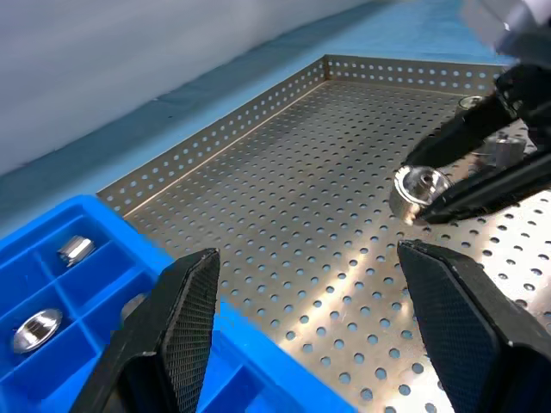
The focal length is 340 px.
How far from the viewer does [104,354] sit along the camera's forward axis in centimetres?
6.2

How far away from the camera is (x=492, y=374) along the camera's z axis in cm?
6.3

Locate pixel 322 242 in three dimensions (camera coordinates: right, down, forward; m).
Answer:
(0.039, 0.028, 0.283)

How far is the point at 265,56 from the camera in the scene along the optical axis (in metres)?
0.698

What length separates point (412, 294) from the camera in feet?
0.325

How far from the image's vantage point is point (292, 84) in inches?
19.52

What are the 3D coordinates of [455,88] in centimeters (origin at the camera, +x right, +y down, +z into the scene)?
(22.5, -15.2, 42.2)

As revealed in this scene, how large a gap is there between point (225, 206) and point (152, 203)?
0.295 feet

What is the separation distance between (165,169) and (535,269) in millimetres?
356

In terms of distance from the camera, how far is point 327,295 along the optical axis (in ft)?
0.806

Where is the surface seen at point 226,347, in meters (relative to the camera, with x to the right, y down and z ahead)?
(-0.028, 0.080, 0.196)

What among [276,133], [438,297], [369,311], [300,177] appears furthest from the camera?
[276,133]

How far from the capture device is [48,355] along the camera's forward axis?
0.221 meters

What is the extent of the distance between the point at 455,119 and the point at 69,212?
1.054 ft

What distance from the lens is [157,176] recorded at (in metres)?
0.388

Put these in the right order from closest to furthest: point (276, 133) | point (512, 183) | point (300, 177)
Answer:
1. point (512, 183)
2. point (300, 177)
3. point (276, 133)

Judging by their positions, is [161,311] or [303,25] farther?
[303,25]

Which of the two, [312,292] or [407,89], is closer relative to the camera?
[312,292]

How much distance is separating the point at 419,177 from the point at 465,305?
0.135 meters

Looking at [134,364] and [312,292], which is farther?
[312,292]

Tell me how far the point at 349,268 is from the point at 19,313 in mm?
247

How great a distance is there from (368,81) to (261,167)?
9.41 inches

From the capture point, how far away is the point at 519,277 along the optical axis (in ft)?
0.736
